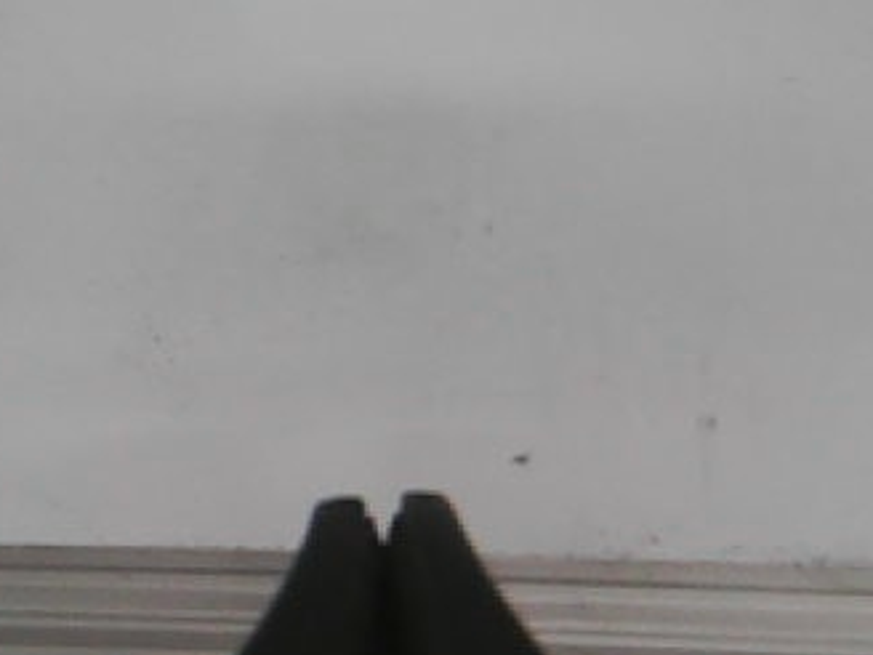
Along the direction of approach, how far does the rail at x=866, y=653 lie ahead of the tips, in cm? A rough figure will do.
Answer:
4 cm
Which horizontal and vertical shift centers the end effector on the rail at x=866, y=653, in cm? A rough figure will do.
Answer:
right 6 cm; down 4 cm
